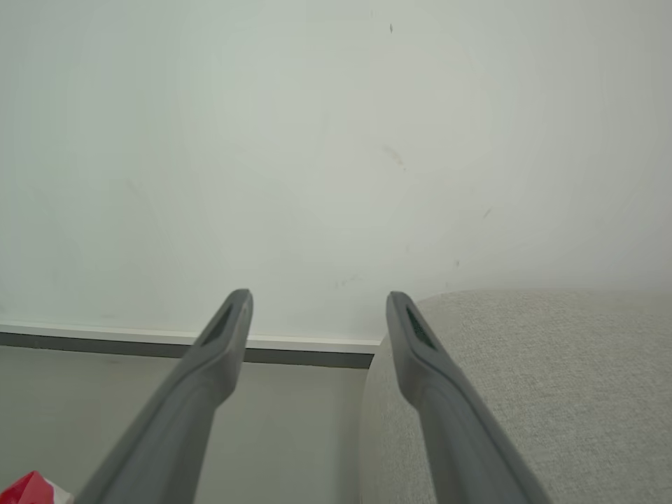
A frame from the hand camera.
Estimate the camera's range to the surface at (320, 460). [inches] Answer: 20.7 in
Estimate how far from the lens the dark baseboard at (87, 343) is. [inches] Answer: 27.8 in
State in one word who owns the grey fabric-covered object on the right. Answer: Unknown
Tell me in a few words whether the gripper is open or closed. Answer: The gripper is open.
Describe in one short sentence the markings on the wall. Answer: The pale wall has a few small, faint scuffs and dark specks.
